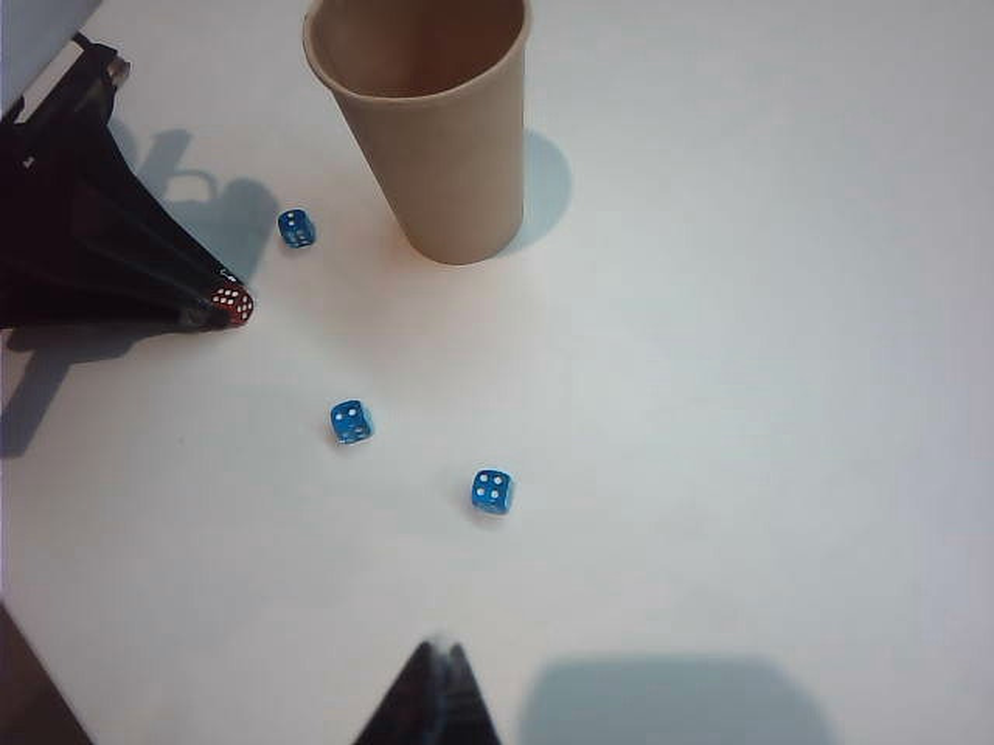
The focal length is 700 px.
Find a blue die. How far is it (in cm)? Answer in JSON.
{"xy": [295, 224], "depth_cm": 30.0}
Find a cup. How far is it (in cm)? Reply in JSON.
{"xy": [423, 76], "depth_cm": 27.5}
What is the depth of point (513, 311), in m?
0.281
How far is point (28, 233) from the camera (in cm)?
23.7
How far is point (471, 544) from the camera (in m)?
0.237
